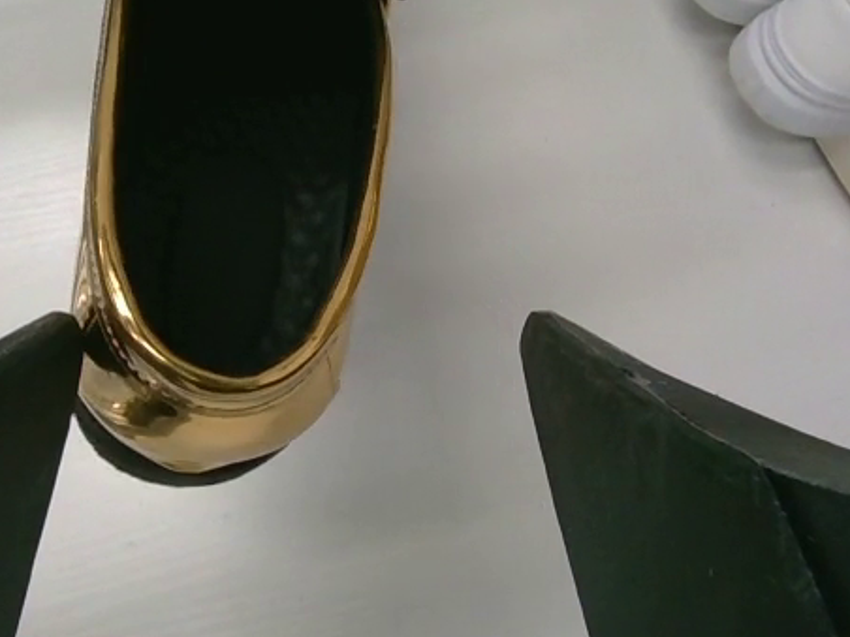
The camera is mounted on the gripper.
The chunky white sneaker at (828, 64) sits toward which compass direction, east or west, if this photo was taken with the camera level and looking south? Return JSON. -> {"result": "west"}
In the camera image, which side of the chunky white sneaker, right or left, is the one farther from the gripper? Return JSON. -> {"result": "right"}
